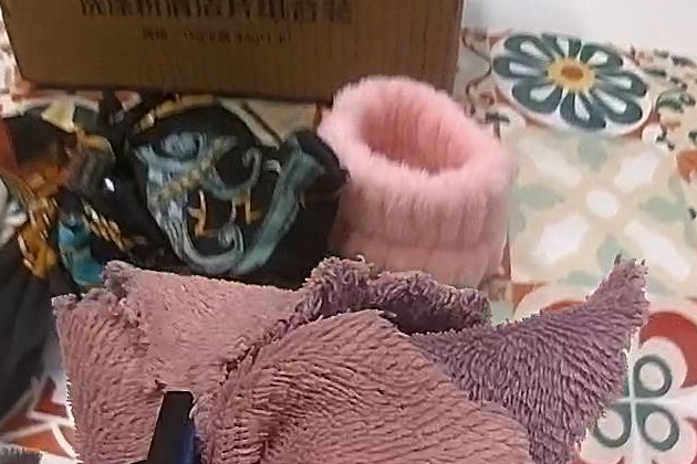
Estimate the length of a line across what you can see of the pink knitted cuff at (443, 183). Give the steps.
Actual size ~ 5.8 cm
Edge pixels: (340, 160), (506, 198)
Size in the image = sqrt((506 - 340)**2 + (198 - 160)**2) = 170 px
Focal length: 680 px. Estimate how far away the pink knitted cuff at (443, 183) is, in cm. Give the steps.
Depth = focal length * actual size / size in the image = 680 * 5.8 / 170 = 23.2 cm
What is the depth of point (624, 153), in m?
0.294
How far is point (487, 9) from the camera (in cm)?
39.0
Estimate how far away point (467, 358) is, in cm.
10.0
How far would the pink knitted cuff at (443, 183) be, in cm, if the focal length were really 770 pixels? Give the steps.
Depth = focal length * actual size / size in the image = 770 * 5.8 / 170 = 26.3 cm
